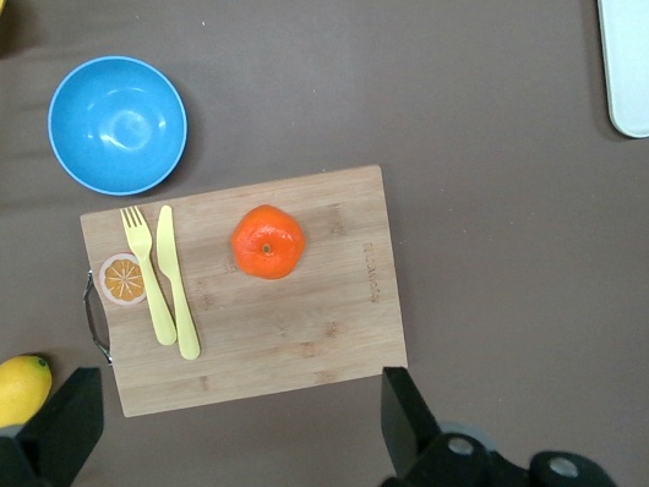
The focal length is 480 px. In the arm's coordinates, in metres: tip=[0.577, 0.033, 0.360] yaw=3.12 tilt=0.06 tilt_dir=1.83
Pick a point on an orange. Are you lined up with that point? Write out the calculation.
Orange: at (267, 241)
Where the gripper would land: (258, 218)
Offset right in the picture ≈ 0.008 m
Offset up in the picture ≈ -0.021 m
Picture right, in the arm's axes = (cos(yaw), sin(yaw)) = (cos(3.12), sin(3.12)) = (-1.000, 0.022)
Picture up, in the arm's axes = (-sin(yaw), cos(yaw)) = (-0.022, -1.000)
Move = offset right * picture right + offset up * picture up = 0.008 * (-1.000, 0.022) + (-0.021) * (-0.022, -1.000) = (-0.008, 0.021) m
New position = tip + move = (0.577, 0.033) + (-0.008, 0.021) = (0.569, 0.054) m
Length of the move = sqrt((-0.008)^2 + 0.021^2) = 0.022 m
Lined up (within 0.02 m)? 0.022 >= 0.02, so no
